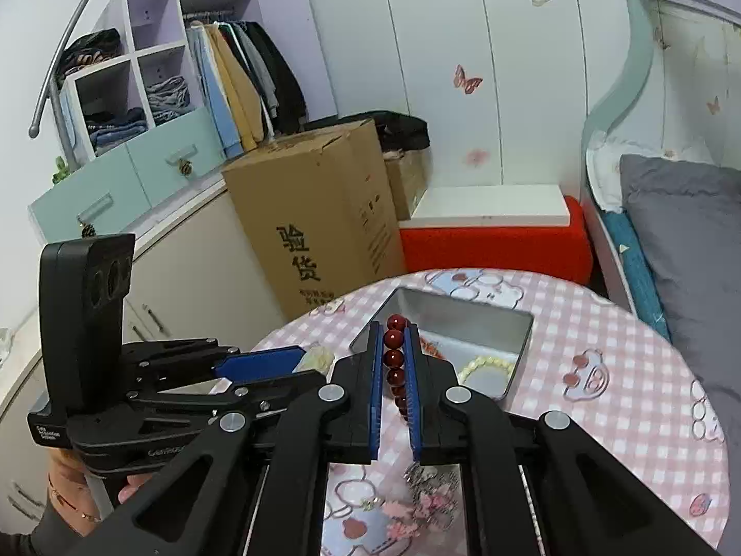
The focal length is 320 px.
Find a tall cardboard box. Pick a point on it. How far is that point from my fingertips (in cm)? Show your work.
Where the fingertips would meet: at (393, 340), depth ≈ 12.9 cm
Tall cardboard box: at (320, 220), depth ≈ 89.7 cm
Ahead = object depth - fingertip depth = 89.7 - 12.9 = 76.8 cm
Right of the fingertips ≈ -20.3 cm
Down from the fingertips ≈ -12.8 cm
Total distance = sqrt(ahead^2 + right^2 + down^2) = sqrt(76.8^2 + (-20.3)^2 + (-12.8)^2) = 80.5 cm
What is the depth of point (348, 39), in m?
1.182
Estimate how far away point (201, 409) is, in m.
0.110
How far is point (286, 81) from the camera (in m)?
1.188
